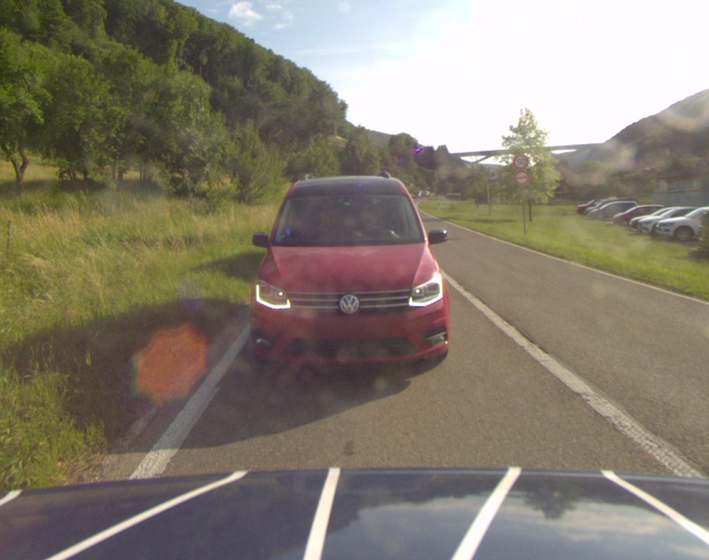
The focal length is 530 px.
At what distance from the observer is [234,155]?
31165mm

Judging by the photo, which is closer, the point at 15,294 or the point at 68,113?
the point at 15,294

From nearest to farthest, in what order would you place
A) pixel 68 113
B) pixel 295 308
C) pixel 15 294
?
pixel 295 308
pixel 15 294
pixel 68 113

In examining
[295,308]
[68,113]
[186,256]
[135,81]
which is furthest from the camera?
[135,81]

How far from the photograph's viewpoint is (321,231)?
610 cm

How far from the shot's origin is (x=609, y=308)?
7811 millimetres

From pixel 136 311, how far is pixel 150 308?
0.79 ft

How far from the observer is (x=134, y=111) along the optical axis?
25891 mm

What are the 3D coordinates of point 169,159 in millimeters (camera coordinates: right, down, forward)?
(-10048, -6518, 27818)

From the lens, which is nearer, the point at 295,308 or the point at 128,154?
the point at 295,308

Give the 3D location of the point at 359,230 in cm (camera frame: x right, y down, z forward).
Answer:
(4, -57, 596)

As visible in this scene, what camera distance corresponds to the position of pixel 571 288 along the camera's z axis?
938 cm

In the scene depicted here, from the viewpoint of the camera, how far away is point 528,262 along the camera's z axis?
1283 centimetres

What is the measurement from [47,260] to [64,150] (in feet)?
61.5

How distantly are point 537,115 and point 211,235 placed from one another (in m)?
27.7

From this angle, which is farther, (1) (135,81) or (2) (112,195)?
(1) (135,81)

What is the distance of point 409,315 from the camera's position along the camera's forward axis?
4.39m

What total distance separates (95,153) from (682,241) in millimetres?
29043

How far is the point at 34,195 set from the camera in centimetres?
2209

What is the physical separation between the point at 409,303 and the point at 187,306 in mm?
4316

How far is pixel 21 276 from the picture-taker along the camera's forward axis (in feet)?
32.5

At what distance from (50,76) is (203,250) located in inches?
746

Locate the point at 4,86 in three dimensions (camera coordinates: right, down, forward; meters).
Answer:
(-13.67, -7.52, 19.42)
